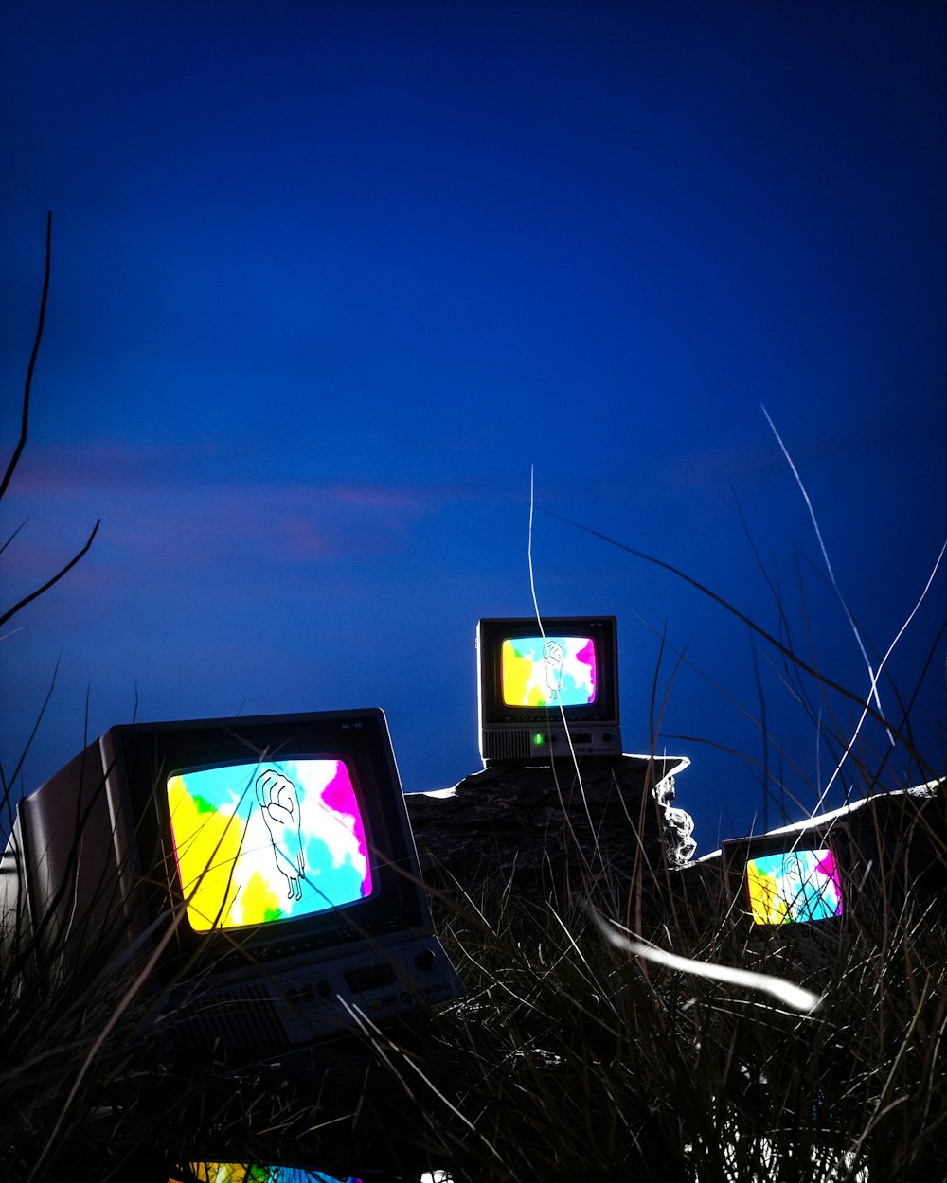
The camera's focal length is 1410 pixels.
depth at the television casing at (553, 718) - 7.3 feet.
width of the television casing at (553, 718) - 0.8 feet.
